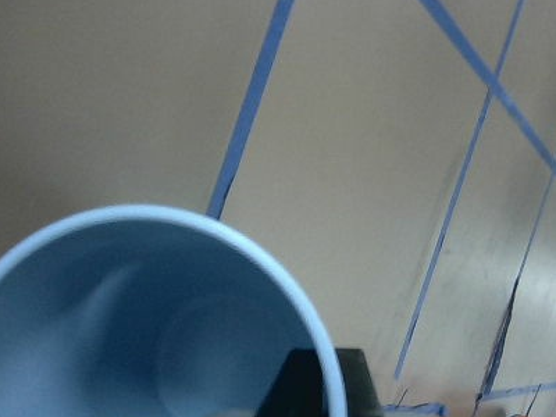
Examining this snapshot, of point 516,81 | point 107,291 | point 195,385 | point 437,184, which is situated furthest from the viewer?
point 516,81

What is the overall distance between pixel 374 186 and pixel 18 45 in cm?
23.1

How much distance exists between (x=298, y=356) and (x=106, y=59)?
0.12 meters

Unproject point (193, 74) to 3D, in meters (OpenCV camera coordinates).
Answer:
(-0.031, -0.049, 0.239)

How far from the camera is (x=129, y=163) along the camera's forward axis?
0.732 feet

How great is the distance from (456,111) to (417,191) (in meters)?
0.07

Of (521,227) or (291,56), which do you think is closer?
(291,56)

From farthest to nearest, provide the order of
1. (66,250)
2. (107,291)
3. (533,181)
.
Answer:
1. (533,181)
2. (107,291)
3. (66,250)

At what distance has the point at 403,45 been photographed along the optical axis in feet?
1.19

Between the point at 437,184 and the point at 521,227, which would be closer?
the point at 437,184

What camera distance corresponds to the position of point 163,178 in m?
0.24

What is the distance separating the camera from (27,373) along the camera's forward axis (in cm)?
15.8

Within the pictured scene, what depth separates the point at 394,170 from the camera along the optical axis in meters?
0.39

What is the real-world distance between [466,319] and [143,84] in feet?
1.37

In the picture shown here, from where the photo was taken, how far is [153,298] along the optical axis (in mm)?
202

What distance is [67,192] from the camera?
8.06 inches

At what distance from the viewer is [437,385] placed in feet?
1.75

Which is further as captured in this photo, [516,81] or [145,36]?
[516,81]

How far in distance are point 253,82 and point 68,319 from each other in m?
0.14

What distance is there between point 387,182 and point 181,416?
210mm

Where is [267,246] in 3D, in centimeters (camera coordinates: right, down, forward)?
(-0.5, 1.8, 29.9)

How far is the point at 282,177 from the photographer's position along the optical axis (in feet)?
0.98

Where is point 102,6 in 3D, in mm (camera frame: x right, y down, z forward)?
(-55, -63, 202)
